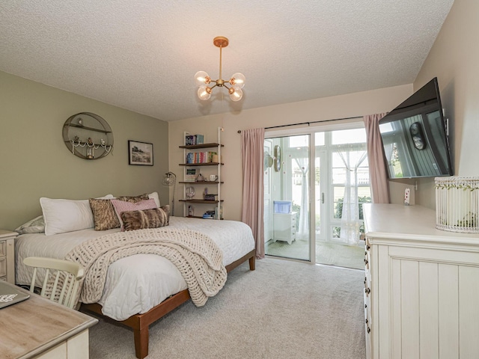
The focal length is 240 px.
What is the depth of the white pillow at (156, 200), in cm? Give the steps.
Edge pixels: (154, 191), (158, 207)
Actual size ≈ 25.5 cm
Size in the image = √((158 − 154)² + (207 − 191)²) = 16 px
Distance from the camera = focal length × actual size / size in the image = 240 × 25.5 / 16 = 382.5 cm
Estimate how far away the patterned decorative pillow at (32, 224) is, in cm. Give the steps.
Edge pixels: (15, 229), (44, 224)
Actual size ≈ 33.1 cm
Size in the image = √((44 − 15)² + (229 − 224)²) = 29 px
Distance from the camera = focal length × actual size / size in the image = 240 × 33.1 / 29 = 273.9 cm
